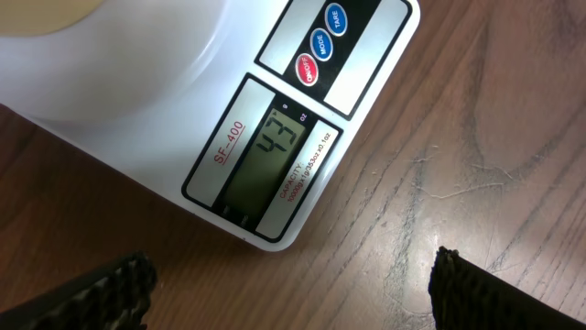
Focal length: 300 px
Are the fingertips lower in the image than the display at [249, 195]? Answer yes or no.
Yes.
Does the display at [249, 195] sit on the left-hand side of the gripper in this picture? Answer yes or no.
Yes.
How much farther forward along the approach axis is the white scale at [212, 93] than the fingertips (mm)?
72 mm.
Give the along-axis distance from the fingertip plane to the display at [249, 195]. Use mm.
56 mm.
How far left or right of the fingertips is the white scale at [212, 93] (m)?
0.039 m left.
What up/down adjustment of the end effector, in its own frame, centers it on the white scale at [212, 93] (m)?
0.041 m up.
